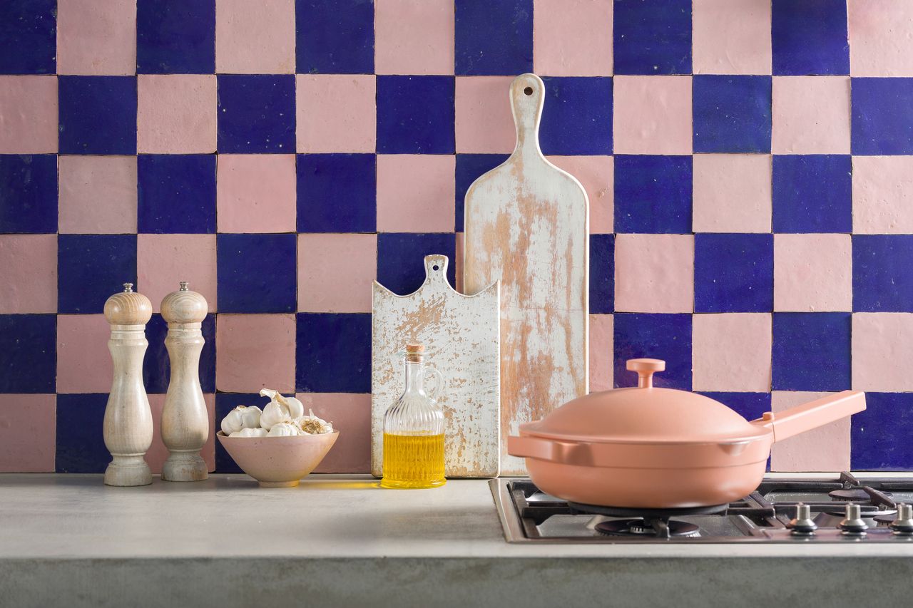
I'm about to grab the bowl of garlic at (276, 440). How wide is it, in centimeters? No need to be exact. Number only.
14
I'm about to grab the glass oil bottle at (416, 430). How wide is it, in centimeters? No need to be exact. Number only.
7
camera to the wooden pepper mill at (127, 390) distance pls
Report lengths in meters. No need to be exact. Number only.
1.56
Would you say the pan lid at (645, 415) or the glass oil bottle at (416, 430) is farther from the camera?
glass oil bottle
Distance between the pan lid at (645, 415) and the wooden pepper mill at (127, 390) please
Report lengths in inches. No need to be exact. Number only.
25
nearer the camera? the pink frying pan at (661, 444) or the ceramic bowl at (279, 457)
pink frying pan
